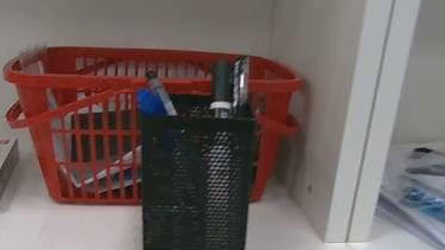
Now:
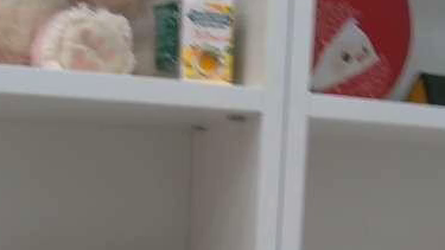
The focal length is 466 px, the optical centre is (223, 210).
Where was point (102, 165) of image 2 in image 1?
out of view
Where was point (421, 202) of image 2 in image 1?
out of view
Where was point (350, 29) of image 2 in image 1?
out of view
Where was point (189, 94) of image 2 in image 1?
out of view
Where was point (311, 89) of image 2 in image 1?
out of view
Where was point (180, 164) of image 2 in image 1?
out of view
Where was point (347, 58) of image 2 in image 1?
out of view
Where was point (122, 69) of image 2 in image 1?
out of view
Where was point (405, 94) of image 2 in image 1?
out of view
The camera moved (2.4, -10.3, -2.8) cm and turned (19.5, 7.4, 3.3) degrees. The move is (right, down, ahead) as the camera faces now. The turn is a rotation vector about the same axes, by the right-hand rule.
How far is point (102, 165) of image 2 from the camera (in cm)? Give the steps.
Match in image 1: out of view, so can't triangulate
Depth by eye: about 55.0 cm
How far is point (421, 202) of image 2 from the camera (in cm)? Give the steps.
Match in image 1: out of view, so can't triangulate
Depth by eye: about 68.3 cm
